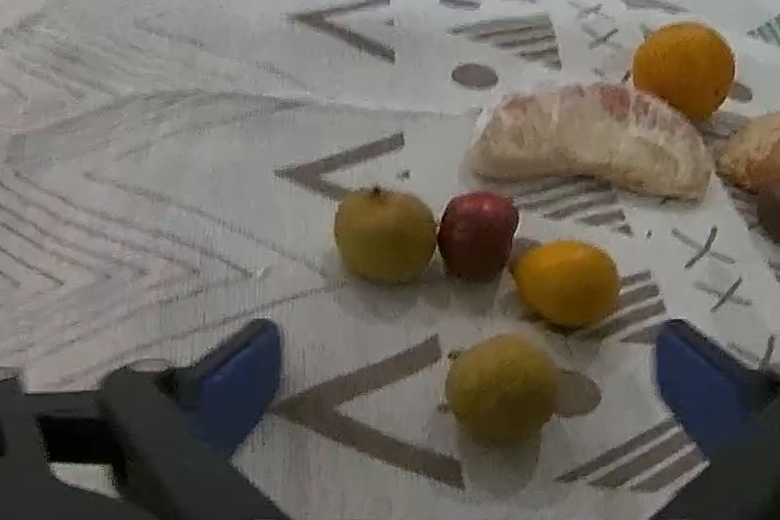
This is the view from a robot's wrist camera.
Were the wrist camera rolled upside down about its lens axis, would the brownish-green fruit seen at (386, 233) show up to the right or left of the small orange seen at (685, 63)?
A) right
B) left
A)
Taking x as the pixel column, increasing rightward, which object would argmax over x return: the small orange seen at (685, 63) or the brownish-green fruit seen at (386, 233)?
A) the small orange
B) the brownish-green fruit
A)
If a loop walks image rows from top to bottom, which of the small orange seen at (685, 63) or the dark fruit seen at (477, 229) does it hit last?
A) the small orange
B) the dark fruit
B)
